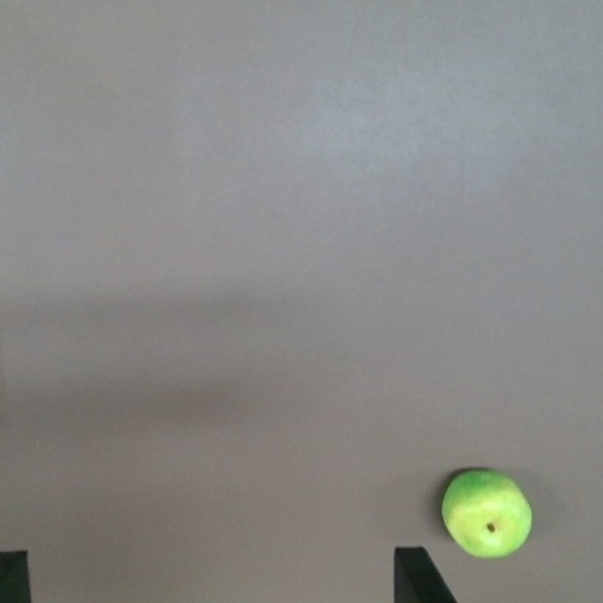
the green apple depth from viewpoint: 588 millimetres
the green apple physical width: 84 millimetres
